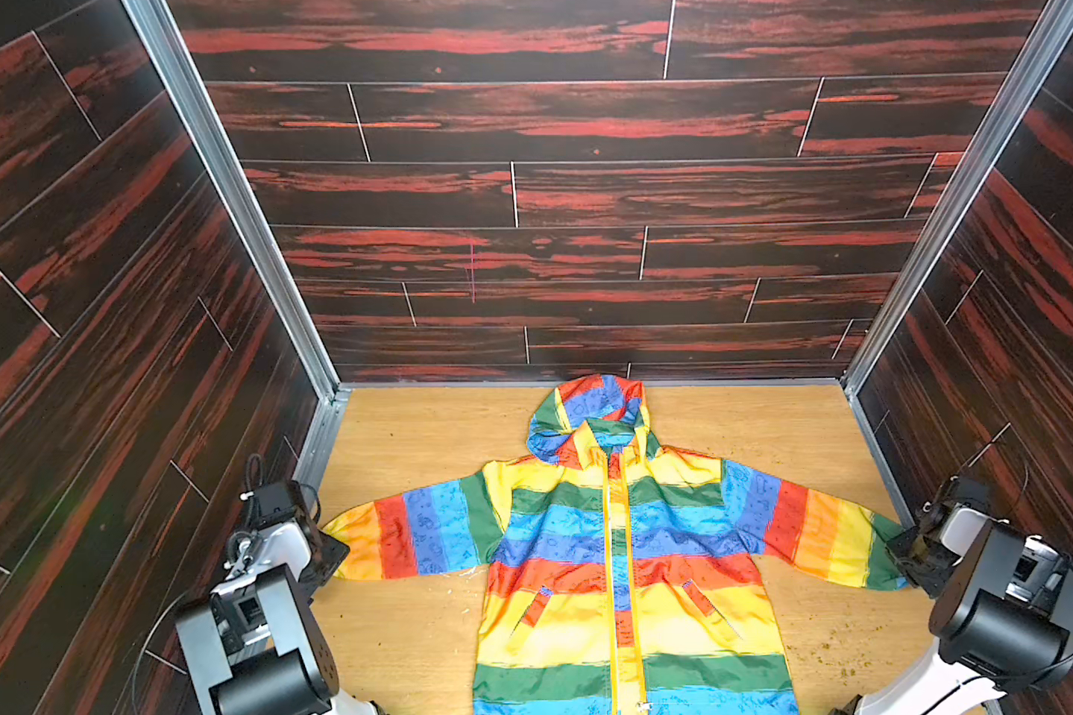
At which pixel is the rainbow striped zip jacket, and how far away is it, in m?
(615, 570), 0.944 m
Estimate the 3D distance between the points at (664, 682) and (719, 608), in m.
0.158
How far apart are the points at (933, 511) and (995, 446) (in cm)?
23.4
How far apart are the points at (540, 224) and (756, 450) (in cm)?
61.2
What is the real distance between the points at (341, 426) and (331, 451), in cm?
6.9
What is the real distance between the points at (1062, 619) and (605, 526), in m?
0.634
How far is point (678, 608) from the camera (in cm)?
89.7
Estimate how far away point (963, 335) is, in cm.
91.6
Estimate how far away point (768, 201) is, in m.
0.923
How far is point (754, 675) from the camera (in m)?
0.829
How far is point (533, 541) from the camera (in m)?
0.964
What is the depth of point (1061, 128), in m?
0.743
